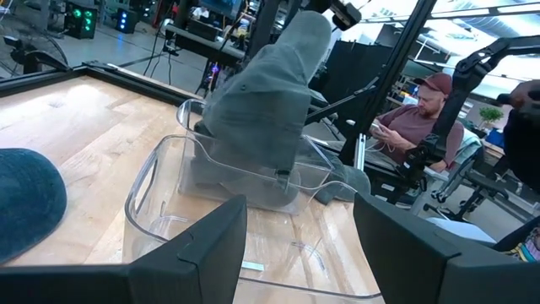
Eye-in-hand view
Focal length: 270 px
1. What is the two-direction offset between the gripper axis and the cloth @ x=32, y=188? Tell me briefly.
Go 24.2 centimeters to the left and 6.4 centimeters down.
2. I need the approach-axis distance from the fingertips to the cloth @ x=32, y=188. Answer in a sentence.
Only counting the approach direction, the cloth @ x=32, y=188 is forward of the fingertip plane by 13.6 centimeters.
